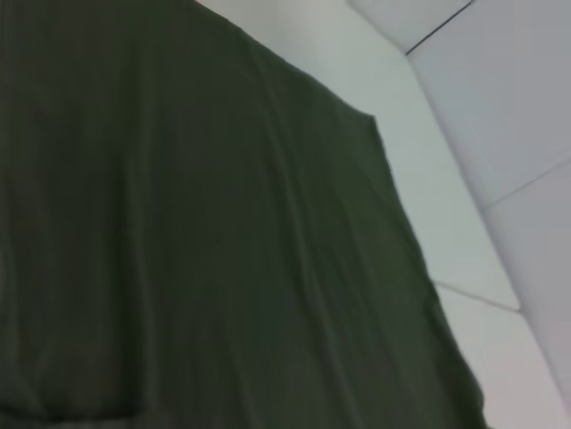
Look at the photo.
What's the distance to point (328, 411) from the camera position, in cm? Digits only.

38.7

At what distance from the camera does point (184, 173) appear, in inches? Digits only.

15.8

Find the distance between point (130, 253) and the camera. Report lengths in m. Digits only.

0.325

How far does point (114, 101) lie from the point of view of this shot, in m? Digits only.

0.388

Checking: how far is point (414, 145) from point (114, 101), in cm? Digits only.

56.5

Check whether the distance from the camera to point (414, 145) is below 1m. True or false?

True

